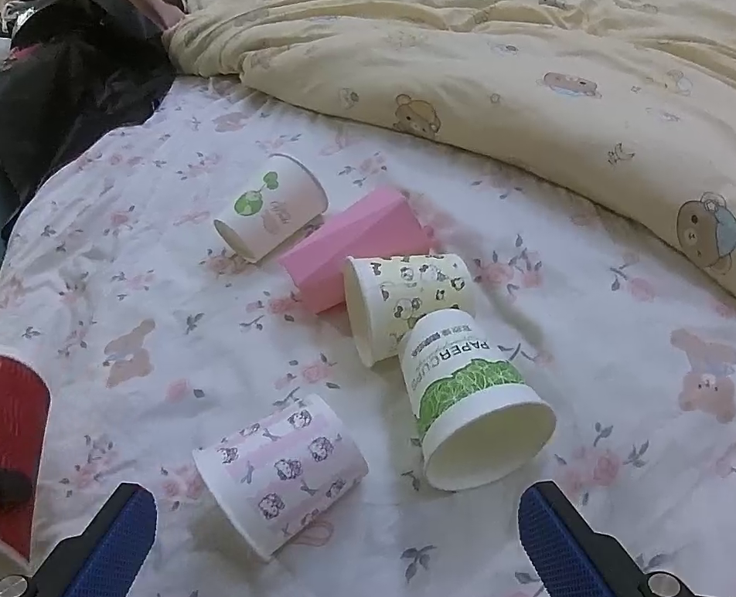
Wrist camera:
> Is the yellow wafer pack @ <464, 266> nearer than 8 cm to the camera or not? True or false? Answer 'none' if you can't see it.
none
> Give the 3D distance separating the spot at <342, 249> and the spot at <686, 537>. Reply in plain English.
About 27.5 cm, straight-line.
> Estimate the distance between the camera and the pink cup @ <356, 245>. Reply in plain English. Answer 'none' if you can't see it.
Looks like 32.0 cm.
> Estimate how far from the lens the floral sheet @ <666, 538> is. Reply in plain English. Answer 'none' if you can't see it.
I'd say 18.8 cm.
